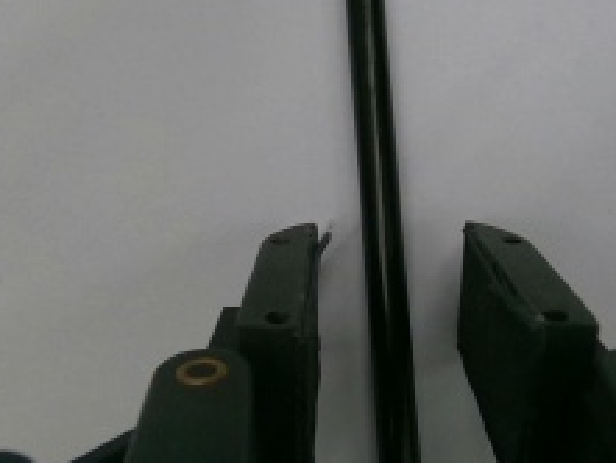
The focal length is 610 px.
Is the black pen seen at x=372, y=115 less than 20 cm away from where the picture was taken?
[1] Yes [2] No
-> 1
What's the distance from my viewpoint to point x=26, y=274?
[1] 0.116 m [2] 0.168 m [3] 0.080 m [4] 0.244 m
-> 1
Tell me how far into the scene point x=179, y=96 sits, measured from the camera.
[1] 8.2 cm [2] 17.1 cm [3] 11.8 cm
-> 3
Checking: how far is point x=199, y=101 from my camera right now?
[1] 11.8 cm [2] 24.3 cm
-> 1
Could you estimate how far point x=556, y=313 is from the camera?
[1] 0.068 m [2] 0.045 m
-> 1
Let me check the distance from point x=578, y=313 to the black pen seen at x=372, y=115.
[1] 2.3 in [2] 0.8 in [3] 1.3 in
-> 1
